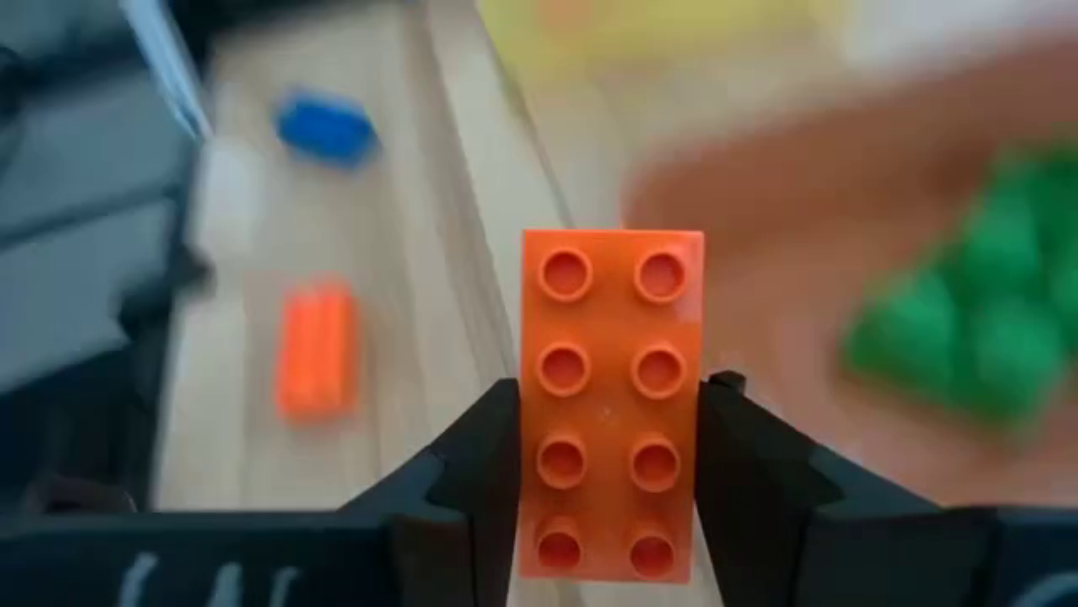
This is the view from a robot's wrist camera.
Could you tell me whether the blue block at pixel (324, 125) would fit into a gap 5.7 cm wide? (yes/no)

Yes

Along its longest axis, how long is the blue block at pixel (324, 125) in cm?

6.9

